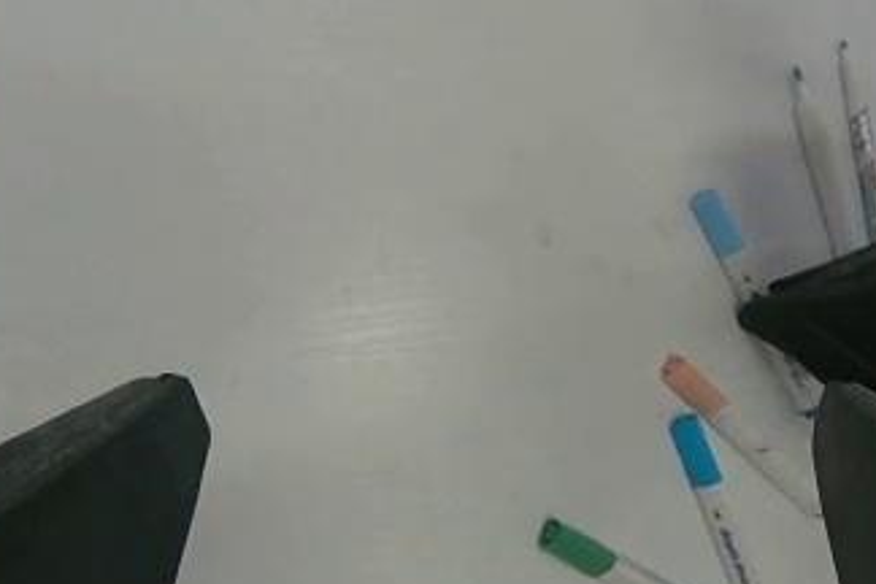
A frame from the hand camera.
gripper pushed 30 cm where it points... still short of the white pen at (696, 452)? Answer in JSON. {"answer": false}
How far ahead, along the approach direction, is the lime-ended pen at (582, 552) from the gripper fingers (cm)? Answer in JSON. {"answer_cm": 9.1}
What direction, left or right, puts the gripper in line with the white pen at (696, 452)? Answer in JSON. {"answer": "right"}
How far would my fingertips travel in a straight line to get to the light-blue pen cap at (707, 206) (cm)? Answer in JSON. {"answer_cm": 34.1}
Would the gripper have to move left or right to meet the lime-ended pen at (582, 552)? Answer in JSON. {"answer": "right"}
